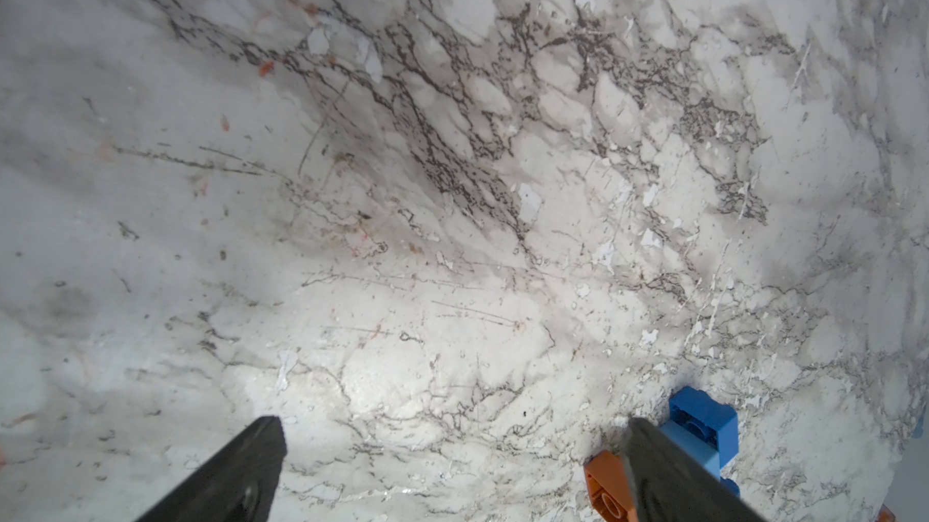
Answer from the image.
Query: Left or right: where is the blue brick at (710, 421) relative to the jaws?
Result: Right
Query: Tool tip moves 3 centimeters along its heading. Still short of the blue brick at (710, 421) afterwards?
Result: Yes
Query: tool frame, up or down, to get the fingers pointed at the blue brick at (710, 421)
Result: Down
